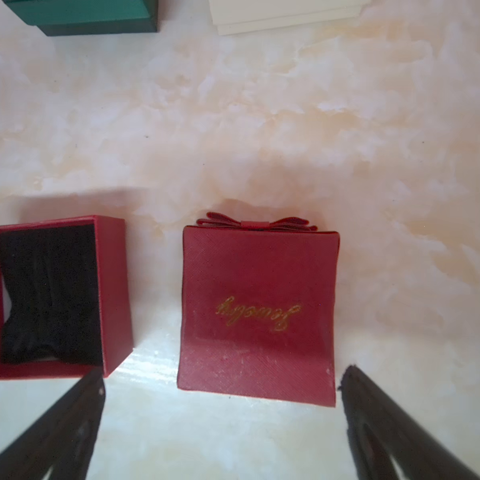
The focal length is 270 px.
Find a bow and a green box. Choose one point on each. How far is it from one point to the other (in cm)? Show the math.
Bow: pixel (292, 224), depth ≈ 16.1 cm
Green box: pixel (60, 17), depth ≈ 16.3 cm
Gap in the image plane ≈ 18.3 cm
Depth gap = 16.3 - 16.1 = 0.2 cm
Distance = √(gap in the image plane² + depth gap²) = √(18.3² + 0.2²) = 18.3 cm
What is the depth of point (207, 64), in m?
0.175
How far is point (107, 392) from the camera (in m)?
0.175
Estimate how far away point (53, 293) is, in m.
0.166
